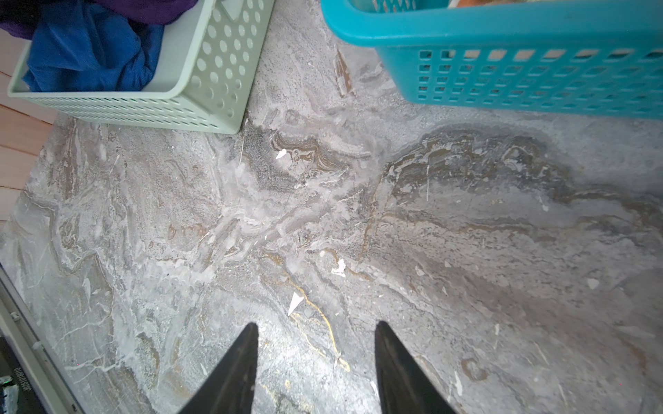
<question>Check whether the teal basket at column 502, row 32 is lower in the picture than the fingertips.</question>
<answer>No.</answer>
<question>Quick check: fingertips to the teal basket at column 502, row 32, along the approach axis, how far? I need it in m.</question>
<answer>0.036 metres.</answer>
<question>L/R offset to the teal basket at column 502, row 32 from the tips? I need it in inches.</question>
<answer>Right 2.6 inches.</answer>
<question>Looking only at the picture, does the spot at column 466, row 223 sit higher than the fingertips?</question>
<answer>Yes.</answer>
